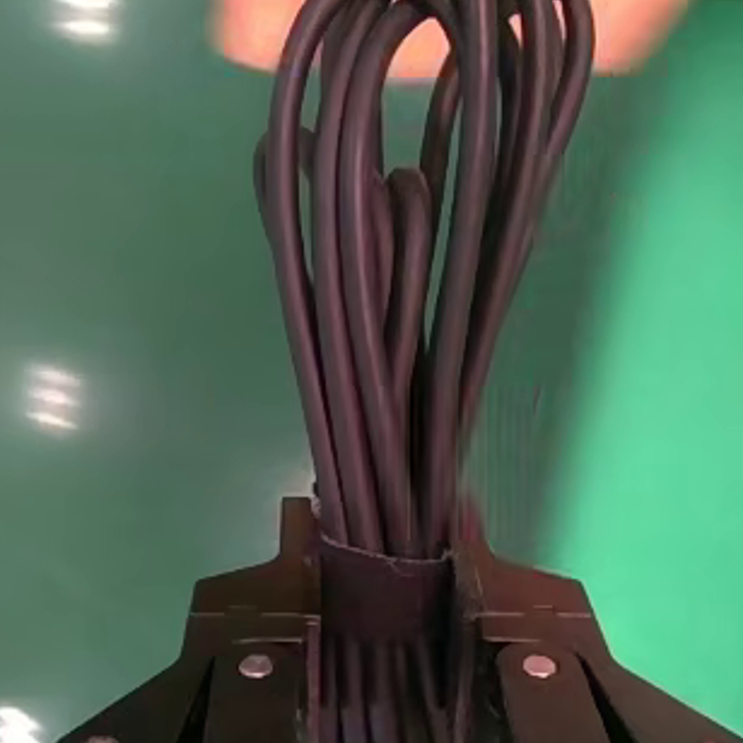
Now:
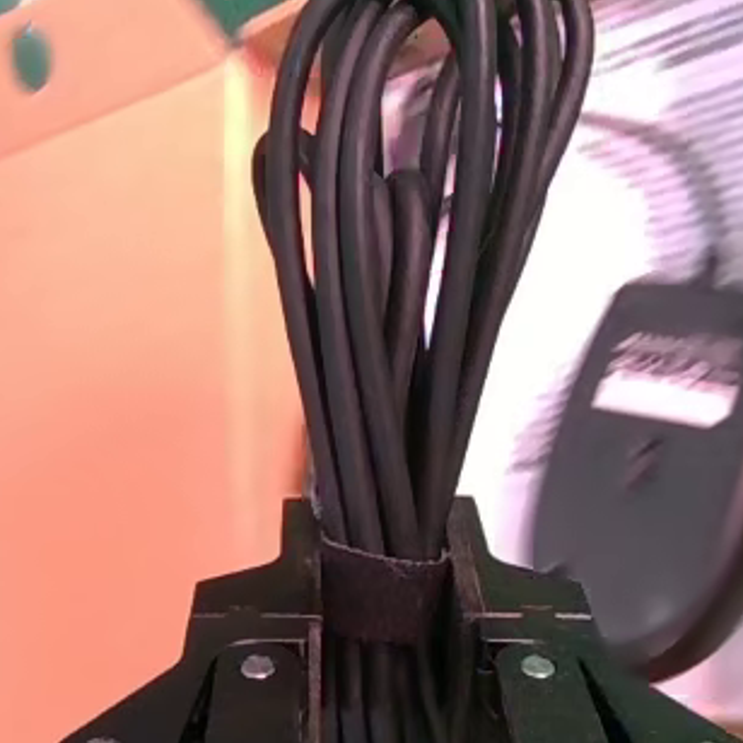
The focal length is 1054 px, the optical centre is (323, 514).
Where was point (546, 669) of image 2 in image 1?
on the gripper
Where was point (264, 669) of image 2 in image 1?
on the gripper
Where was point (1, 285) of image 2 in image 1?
out of view
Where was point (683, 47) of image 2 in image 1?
out of view
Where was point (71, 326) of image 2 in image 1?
out of view
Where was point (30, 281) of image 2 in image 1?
out of view
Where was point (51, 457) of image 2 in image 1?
out of view
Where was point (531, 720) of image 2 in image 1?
on the gripper
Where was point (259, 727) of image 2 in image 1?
on the gripper
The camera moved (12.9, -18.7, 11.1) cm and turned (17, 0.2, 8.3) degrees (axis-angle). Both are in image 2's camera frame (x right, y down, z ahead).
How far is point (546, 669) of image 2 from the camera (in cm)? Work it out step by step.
Same point in image 1: it moves with the camera, so can't triangulate
Estimated depth: about 12.1 cm
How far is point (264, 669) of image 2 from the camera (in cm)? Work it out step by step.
Same point in image 1: it moves with the camera, so can't triangulate
Estimated depth: about 12.2 cm
